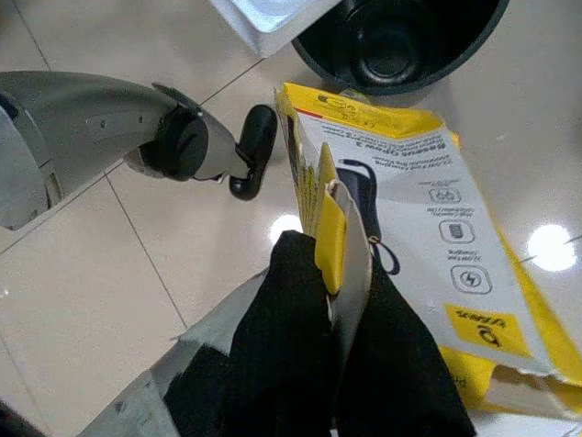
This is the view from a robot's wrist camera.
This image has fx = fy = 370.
[request] Out of pixel x=29, y=365 and pixel x=166, y=162, which is closer in?
[reply] pixel x=166, y=162
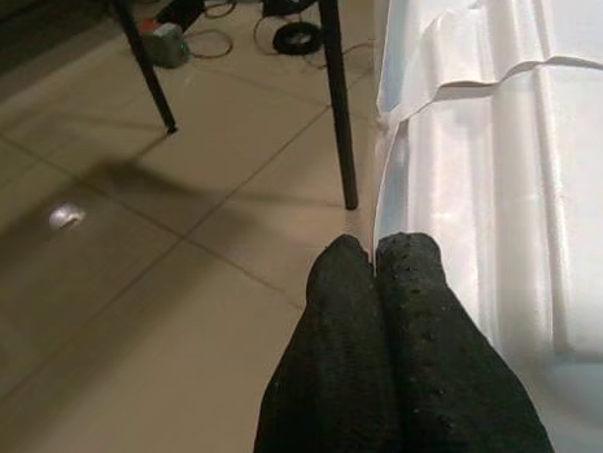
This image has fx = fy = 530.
[request] Out of pixel x=464, y=256 and pixel x=467, y=43, which is closer in?
[reply] pixel x=464, y=256
